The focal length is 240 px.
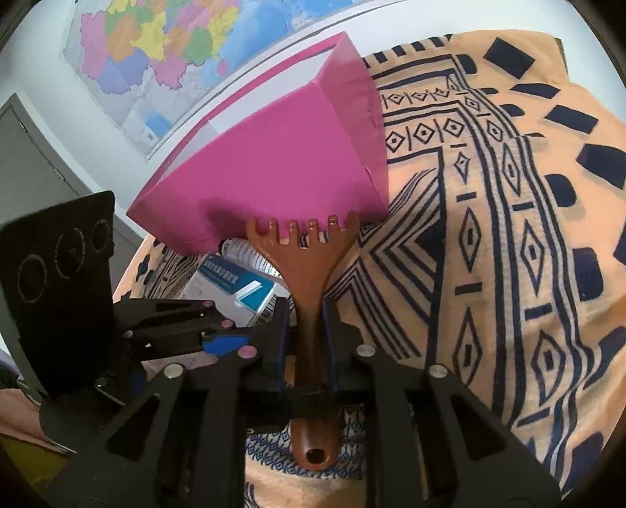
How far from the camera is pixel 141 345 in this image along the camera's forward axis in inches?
4.14

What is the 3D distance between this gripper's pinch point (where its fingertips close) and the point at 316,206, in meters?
0.075

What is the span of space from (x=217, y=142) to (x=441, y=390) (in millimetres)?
165

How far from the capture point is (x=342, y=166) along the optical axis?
0.436 feet

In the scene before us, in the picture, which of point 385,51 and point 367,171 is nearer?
point 367,171

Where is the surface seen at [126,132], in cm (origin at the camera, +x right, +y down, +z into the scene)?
(-60.4, -38.4, 58.7)

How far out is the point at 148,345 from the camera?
0.112 m

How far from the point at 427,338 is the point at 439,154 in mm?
148

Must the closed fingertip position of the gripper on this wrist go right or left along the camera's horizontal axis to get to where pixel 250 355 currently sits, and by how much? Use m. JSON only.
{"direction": "left", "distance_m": 0.020}

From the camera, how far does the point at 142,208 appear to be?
223mm

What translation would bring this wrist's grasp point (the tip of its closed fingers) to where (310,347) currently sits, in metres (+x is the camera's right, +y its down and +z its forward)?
(0.002, 0.015, -0.017)

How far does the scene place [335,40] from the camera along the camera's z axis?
0.742ft

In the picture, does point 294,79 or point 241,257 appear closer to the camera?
point 241,257

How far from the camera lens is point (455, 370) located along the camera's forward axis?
0.083m

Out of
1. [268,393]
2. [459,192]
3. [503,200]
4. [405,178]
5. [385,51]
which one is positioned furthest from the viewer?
[385,51]

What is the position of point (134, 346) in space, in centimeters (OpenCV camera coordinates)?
(-9.5, 5.7, 10.2)

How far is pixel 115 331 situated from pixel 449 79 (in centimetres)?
43.6

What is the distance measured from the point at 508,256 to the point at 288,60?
0.344 m

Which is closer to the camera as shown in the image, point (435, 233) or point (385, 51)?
point (435, 233)

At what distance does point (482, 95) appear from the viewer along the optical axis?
0.603 ft

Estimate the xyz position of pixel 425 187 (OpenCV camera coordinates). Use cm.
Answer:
(8.9, -4.2, 15.5)

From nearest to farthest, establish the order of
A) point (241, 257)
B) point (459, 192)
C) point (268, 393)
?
point (268, 393), point (459, 192), point (241, 257)

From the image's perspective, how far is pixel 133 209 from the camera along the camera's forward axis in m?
0.231

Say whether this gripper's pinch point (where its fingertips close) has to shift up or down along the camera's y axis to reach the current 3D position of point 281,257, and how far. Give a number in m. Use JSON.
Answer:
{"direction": "up", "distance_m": 0.030}

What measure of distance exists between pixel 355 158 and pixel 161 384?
5.41 inches

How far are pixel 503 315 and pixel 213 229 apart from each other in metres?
0.240

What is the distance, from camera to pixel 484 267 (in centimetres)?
10.2
